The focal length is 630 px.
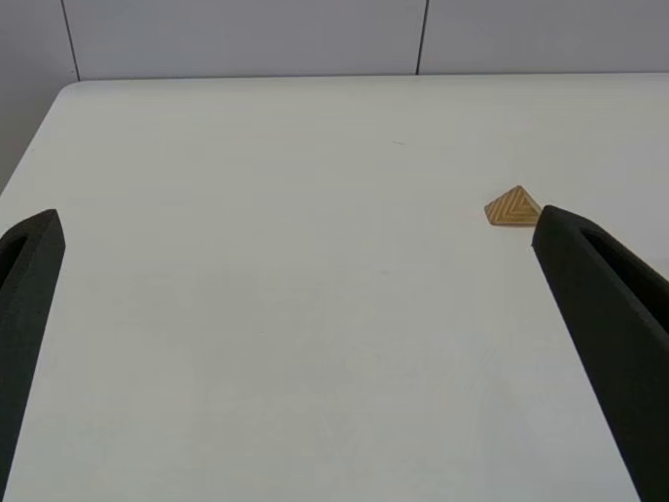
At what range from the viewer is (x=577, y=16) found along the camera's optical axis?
28.02 inches

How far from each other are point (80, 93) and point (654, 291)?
69.1 cm

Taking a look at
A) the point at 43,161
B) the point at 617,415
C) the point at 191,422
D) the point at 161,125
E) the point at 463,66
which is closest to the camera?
the point at 617,415

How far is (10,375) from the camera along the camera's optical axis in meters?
0.08

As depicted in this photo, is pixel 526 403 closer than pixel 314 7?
Yes

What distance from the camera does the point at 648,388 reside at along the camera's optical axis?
0.304ft

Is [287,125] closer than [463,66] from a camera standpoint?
Yes

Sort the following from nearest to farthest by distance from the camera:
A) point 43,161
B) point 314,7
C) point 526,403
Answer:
point 526,403, point 43,161, point 314,7

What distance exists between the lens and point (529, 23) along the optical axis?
0.71 m

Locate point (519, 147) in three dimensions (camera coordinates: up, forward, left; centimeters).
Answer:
(10.0, 62.9, -17.5)

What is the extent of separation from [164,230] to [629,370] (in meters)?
0.45

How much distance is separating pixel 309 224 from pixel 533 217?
0.597ft

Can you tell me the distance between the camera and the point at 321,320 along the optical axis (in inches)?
17.31

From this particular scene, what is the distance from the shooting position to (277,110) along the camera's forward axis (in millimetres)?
666

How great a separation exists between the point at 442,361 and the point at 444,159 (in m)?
0.25

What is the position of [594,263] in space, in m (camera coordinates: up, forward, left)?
(-0.002, 0.106, -0.041)

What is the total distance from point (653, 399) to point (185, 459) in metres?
0.30

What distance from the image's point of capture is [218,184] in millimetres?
556

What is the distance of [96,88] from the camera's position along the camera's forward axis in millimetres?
690

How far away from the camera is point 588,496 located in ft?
1.16

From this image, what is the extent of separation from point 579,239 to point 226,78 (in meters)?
0.66

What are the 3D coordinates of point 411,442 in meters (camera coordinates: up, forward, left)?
(-0.111, 0.371, -0.043)

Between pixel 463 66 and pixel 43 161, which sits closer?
pixel 43 161
